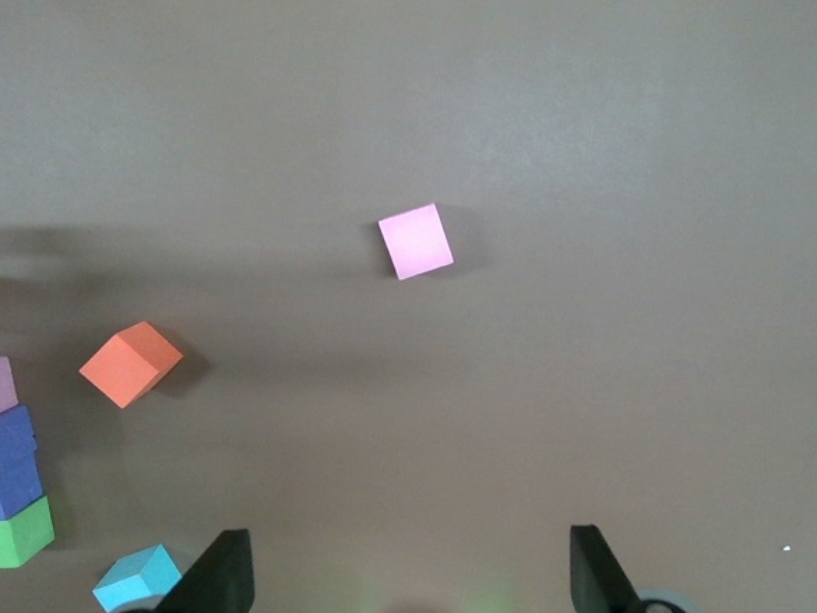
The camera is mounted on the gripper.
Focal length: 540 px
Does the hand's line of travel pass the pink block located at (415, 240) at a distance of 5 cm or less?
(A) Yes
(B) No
B
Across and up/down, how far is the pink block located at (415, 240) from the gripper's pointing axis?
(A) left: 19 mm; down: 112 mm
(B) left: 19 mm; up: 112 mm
B
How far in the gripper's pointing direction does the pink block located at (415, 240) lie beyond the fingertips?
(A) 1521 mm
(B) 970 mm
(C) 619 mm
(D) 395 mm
D
